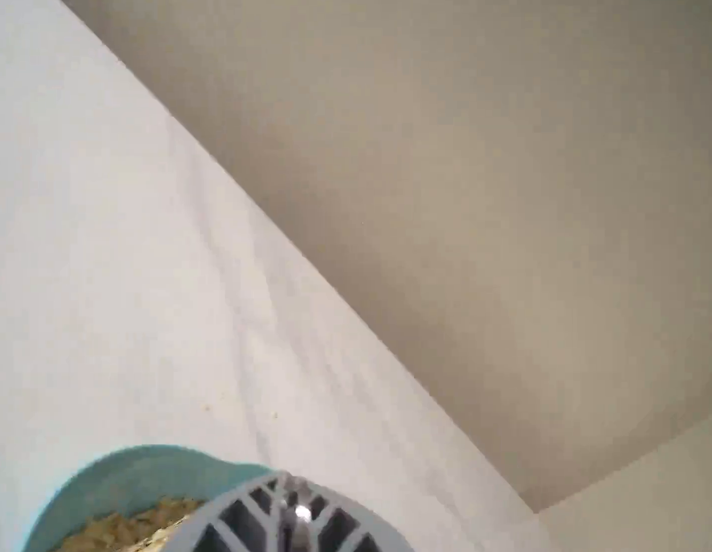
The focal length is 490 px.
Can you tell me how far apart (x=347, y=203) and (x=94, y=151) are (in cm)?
58.1

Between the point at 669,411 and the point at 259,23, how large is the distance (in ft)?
4.500

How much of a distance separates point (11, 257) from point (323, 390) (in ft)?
1.256

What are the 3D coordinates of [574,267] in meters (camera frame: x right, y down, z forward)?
(0.482, -0.023, 1.097)

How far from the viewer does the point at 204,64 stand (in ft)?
2.999

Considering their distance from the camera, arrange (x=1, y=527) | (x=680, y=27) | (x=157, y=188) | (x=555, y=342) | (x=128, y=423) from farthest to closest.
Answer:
(x=555, y=342), (x=680, y=27), (x=157, y=188), (x=128, y=423), (x=1, y=527)

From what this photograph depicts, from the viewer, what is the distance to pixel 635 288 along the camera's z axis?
3.682 feet

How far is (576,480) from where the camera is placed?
137.1 cm

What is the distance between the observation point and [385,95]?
37.39 inches

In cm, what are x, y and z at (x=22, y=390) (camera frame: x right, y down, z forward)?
(-19.1, 6.2, 24.4)

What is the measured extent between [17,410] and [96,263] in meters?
0.177

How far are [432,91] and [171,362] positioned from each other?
30.16 inches

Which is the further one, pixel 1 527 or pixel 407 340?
pixel 407 340

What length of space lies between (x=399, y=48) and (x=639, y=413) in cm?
109.2

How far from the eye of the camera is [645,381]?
1.230 metres

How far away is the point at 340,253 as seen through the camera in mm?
1063

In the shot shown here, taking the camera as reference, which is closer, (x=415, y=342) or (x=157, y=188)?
(x=157, y=188)

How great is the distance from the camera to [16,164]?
14.89 inches

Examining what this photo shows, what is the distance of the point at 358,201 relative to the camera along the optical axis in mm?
1023

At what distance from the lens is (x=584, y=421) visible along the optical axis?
1.280 metres

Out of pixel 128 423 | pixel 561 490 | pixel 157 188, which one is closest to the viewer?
pixel 128 423

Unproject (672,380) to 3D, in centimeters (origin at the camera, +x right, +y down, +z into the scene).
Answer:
(83.1, 25.4, 123.4)

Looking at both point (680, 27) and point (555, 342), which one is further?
point (555, 342)
